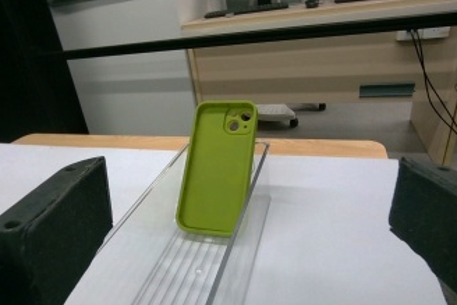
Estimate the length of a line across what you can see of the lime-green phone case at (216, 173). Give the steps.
True span ≈ 15.1 cm
Opposite edges: (206, 233), (230, 102)
Span in pixels = √((230 − 206)² + (233 − 102)²) = 133 px
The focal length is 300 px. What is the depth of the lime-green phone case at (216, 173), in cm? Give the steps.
Distance from the camera = focal length × true span / span in pixels = 300 × 15.1 / 133 = 34.1 cm
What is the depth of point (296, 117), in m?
1.990
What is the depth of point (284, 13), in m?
1.314
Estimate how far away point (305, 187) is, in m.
0.374
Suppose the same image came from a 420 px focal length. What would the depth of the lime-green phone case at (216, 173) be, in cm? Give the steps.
Distance from the camera = focal length × true span / span in pixels = 420 × 15.1 / 133 = 47.7 cm
